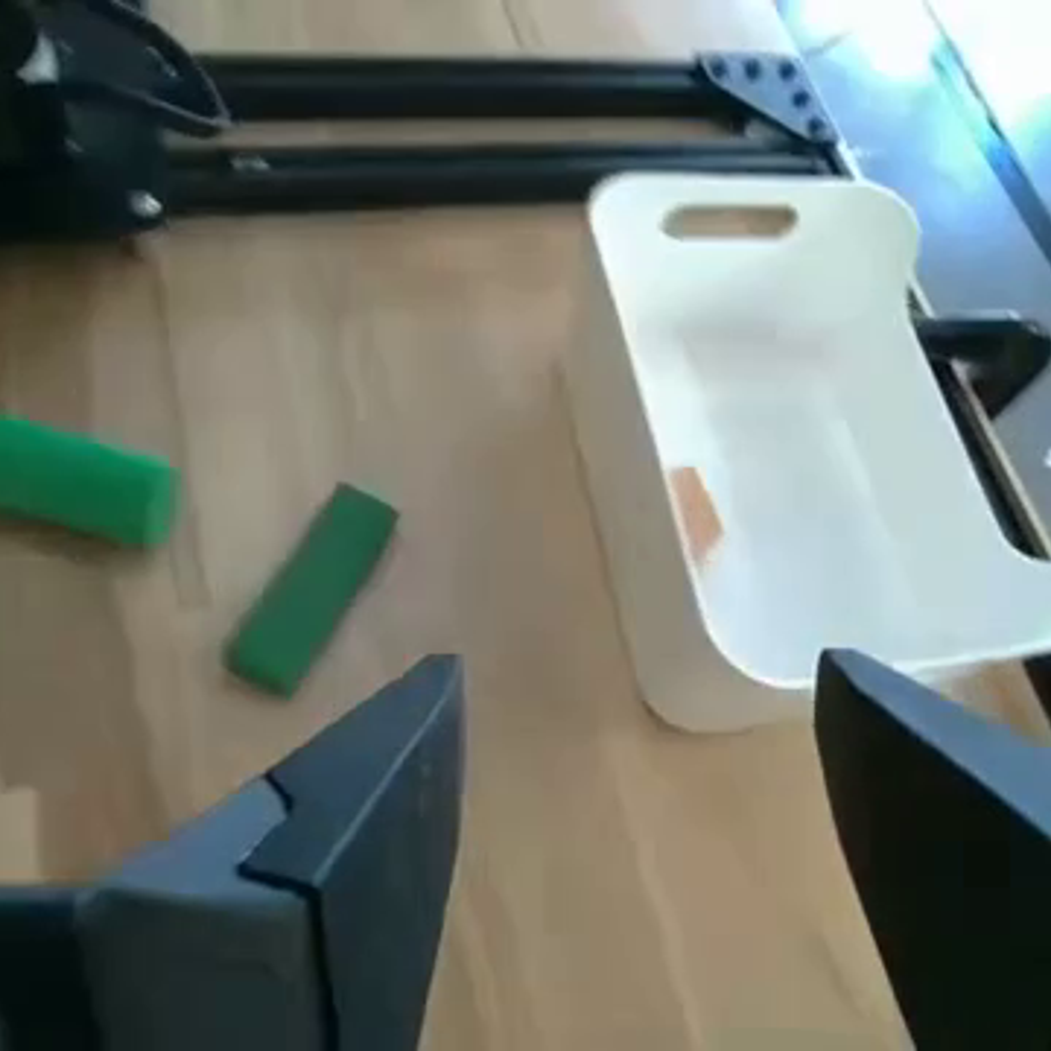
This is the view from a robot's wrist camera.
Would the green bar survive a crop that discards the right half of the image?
yes
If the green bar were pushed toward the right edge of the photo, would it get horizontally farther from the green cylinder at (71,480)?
yes
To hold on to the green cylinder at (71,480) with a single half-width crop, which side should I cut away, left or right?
right
